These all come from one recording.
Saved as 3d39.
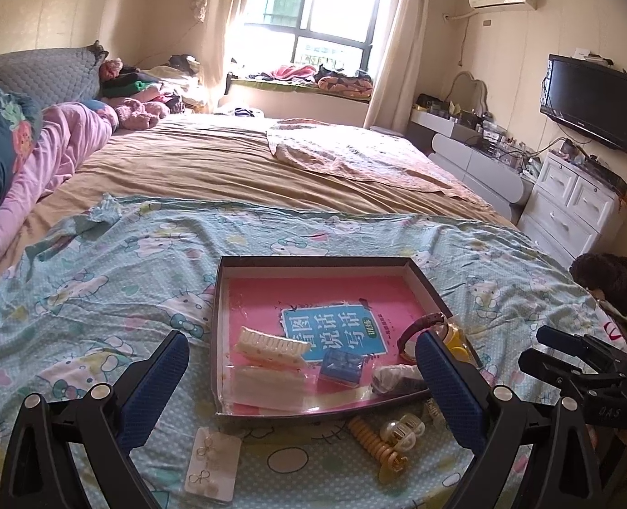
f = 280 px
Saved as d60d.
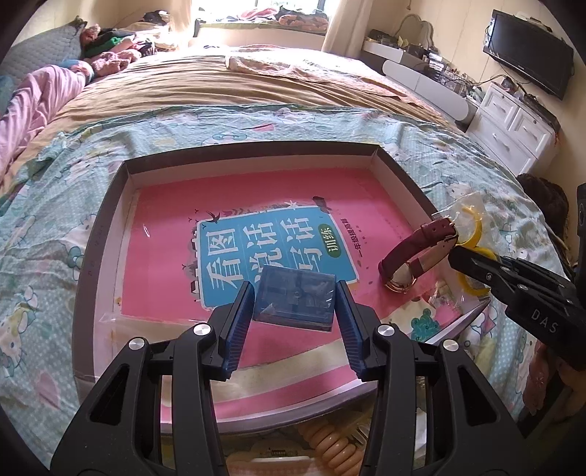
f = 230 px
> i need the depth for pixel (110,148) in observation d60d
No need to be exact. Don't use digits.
Twenty-five centimetres
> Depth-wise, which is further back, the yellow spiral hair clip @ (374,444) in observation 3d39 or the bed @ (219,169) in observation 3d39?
The bed
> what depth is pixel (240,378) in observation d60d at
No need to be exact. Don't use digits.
Twelve centimetres
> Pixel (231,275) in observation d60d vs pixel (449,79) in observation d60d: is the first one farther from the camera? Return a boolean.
False
